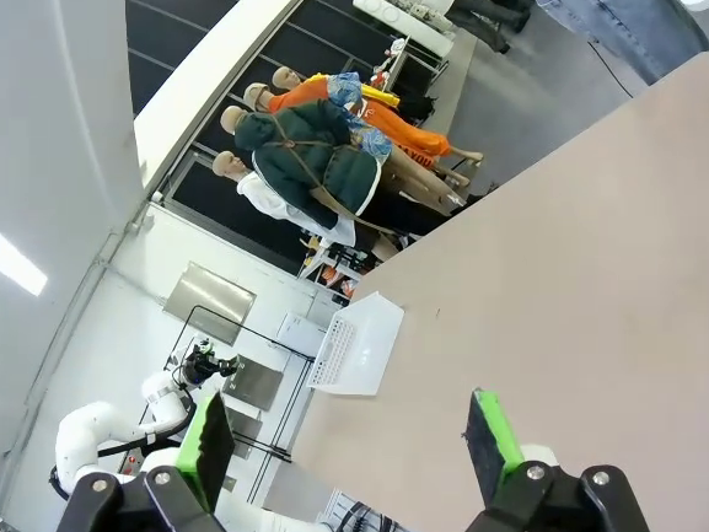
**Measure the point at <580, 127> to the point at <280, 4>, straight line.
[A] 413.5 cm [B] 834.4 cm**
[A]

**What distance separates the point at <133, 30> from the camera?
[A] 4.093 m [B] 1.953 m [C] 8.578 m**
[A]

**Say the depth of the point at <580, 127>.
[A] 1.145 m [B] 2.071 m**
[B]

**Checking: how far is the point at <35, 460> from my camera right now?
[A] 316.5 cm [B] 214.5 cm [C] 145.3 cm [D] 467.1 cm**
[A]

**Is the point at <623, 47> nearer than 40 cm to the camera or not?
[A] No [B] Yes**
[A]

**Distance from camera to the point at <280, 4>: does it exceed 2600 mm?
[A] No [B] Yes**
[B]

